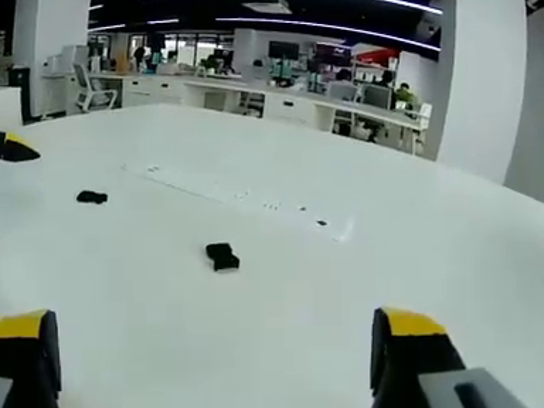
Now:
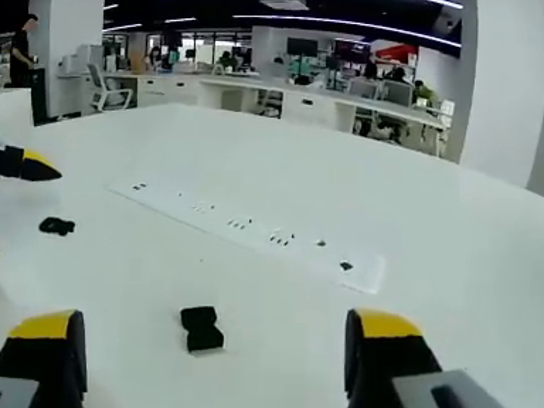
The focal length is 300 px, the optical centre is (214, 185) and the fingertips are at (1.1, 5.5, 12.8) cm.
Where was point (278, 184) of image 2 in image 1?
[268, 171]
